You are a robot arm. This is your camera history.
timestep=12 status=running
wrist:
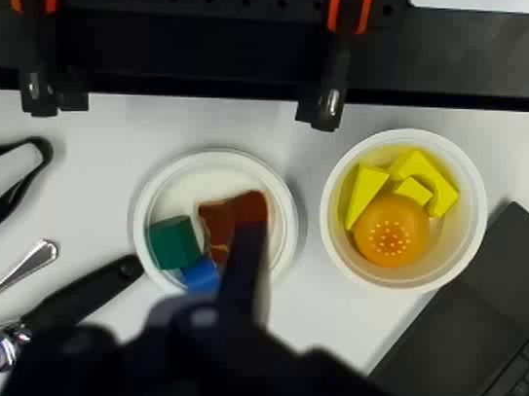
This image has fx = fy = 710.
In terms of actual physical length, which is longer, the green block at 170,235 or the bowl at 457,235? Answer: The bowl.
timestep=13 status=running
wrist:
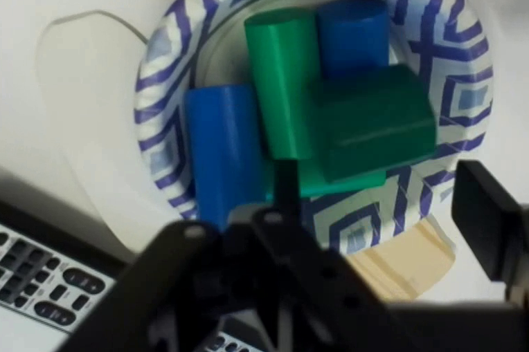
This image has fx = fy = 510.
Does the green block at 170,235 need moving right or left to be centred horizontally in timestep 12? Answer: Right.
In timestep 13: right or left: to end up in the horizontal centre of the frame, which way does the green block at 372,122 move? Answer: Left.
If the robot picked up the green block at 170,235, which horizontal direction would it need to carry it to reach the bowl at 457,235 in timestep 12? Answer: Right.
